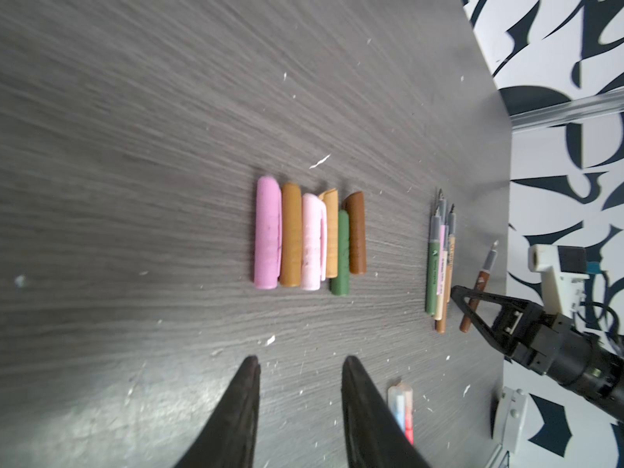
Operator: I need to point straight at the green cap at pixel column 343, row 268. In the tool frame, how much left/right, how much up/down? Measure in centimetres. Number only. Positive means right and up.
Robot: (3.4, -2.5)
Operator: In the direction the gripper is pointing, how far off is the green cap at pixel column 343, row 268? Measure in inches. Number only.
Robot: 3.7
